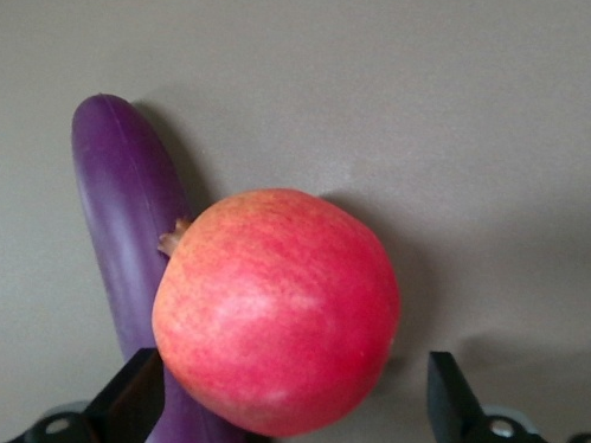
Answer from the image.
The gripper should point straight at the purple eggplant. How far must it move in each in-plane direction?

Left: 6.7 cm; up: 5.9 cm.

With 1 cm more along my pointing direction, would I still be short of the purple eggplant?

Yes.

